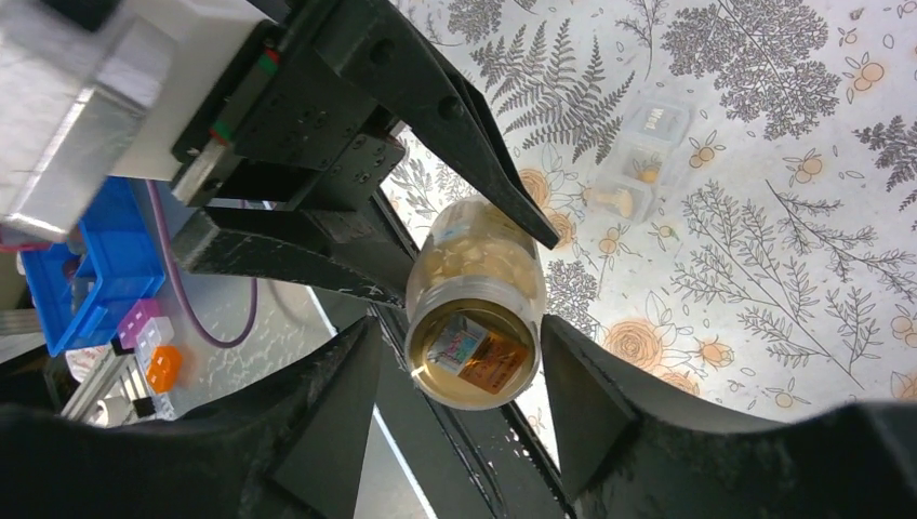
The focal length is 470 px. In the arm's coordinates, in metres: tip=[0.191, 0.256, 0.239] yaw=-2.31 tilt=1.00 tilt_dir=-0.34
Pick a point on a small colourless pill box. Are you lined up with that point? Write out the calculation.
Small colourless pill box: at (641, 161)
Where the gripper would land if lowered straight down: (460, 322)
Gap right in the image ~ 0.016 m
Gap up in the image ~ 0.093 m
Image right, in the arm's axes = (cos(yaw), sin(yaw)) = (cos(-2.31), sin(-2.31)) = (-0.674, -0.739)
Image up, in the arm's axes = (-sin(yaw), cos(yaw)) = (0.739, -0.674)
Move = gap right * image right + gap up * image up = 0.016 * (-0.674, -0.739) + 0.093 * (0.739, -0.674) = (0.058, -0.075) m
Target = tip + move = (0.191, 0.256) + (0.058, -0.075) = (0.249, 0.181) m
Distance to move = sqrt(0.058**2 + (-0.075)**2) = 0.095 m
Lined up (within 0.02 m)? 0.095 >= 0.02, so no
